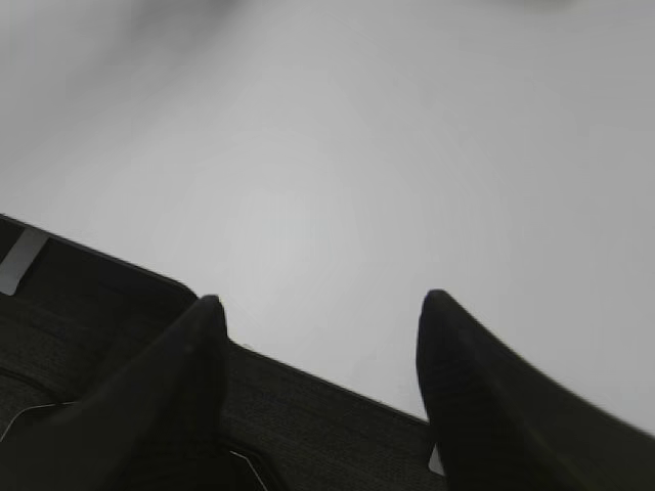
- The surface at x=628, y=370 vs the surface at x=100, y=262: is the first one nearer the camera?
- yes
- Is the surface at x=468, y=211 or is the surface at x=85, y=383 the farther one from the camera?
- the surface at x=85, y=383
- What's farther from the viewpoint: the surface at x=35, y=280 or the surface at x=188, y=165?
- the surface at x=35, y=280
- Say the depth of the surface at x=501, y=57. Roughly is fine. Write numbers in words.
- sixteen inches
- If you measured straight from the surface at x=100, y=262 to the surface at x=628, y=370 with a ruler, what would you get? Roughly is fine. Write numbers in words.
- forty inches
- The surface at x=468, y=211 is how far from the surface at x=85, y=383? Roughly is fine. Write numbers in words.
- thirty-five inches
